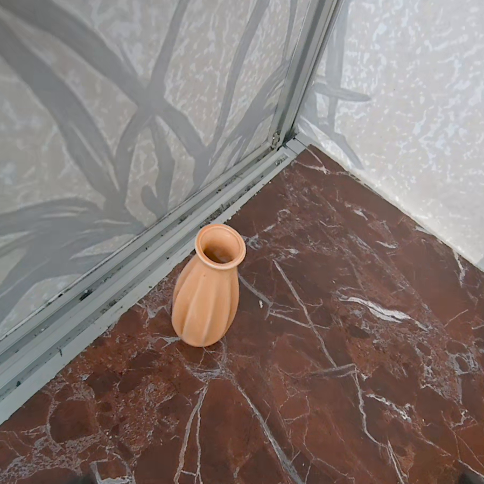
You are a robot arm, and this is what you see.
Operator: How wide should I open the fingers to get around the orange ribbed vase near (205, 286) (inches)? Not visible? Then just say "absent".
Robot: 2.1 in
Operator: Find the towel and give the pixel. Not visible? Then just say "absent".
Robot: absent
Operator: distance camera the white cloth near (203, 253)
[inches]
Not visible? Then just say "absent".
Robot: absent
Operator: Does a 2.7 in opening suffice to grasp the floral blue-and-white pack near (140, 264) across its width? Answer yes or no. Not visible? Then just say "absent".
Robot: absent
